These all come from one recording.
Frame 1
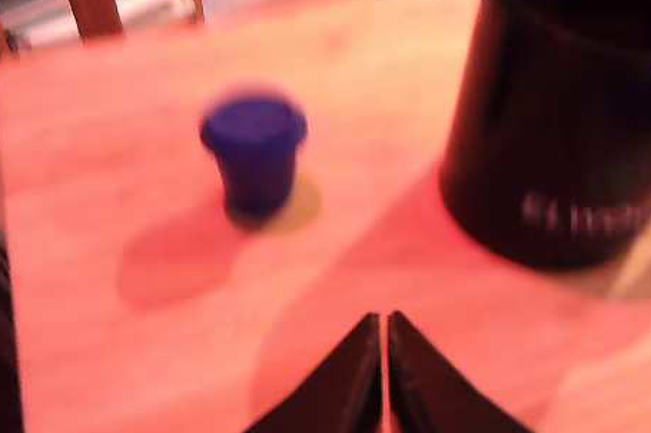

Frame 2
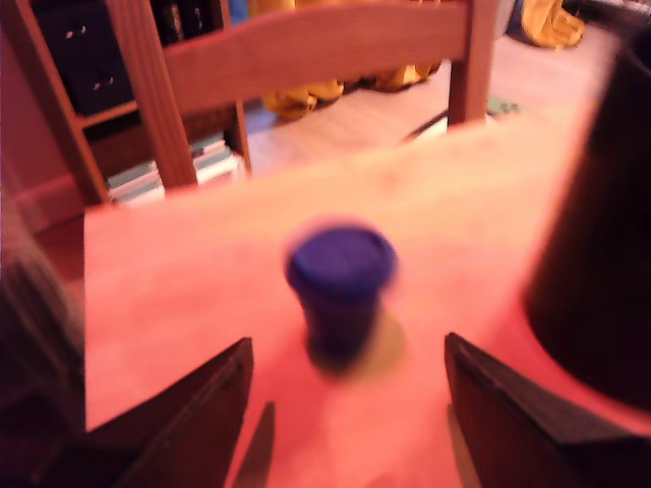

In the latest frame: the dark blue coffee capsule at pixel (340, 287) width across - 3 cm
